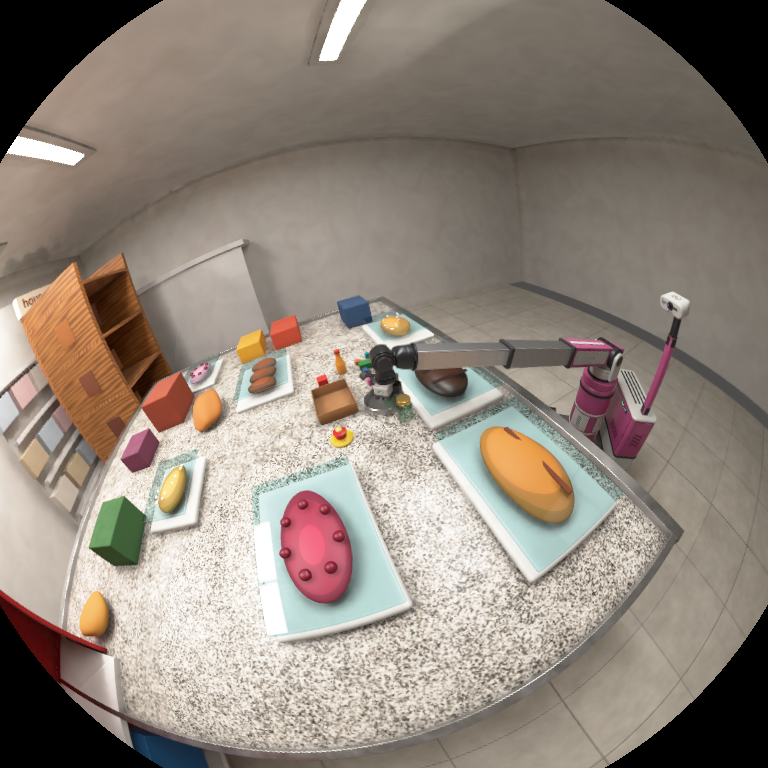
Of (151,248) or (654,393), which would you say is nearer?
(654,393)

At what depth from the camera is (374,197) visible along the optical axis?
3.483 m

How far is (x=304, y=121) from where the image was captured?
1889 mm

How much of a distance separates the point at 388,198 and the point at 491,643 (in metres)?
4.781

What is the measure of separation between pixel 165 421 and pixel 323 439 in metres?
1.150

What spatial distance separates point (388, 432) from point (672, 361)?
13.302 ft

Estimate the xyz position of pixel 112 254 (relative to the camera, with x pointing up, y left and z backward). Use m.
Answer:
(2.033, 4.263, -2.248)

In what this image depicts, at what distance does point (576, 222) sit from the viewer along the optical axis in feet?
10.698

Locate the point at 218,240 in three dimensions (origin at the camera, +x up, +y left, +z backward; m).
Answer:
(2.105, 2.427, -2.996)

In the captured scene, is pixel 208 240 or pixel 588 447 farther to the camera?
pixel 208 240

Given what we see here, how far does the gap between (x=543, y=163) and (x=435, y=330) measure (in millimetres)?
4888

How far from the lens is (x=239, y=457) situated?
1032mm

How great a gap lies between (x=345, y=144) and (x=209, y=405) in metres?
4.101

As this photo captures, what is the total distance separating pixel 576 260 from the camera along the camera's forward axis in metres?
3.662

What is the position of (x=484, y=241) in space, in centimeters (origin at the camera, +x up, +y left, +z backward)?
(279.7, -197.3, -447.4)

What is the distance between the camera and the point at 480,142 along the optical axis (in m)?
3.343

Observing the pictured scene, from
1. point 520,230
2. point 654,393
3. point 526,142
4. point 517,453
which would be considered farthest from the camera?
point 520,230

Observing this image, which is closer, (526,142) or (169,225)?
(169,225)

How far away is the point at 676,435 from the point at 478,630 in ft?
8.579

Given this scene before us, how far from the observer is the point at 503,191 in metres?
4.013

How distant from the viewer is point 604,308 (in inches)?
137.17

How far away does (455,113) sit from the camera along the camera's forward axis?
2103mm

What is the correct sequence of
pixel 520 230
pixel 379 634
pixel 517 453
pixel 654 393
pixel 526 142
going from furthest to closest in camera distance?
1. pixel 520 230
2. pixel 526 142
3. pixel 654 393
4. pixel 517 453
5. pixel 379 634
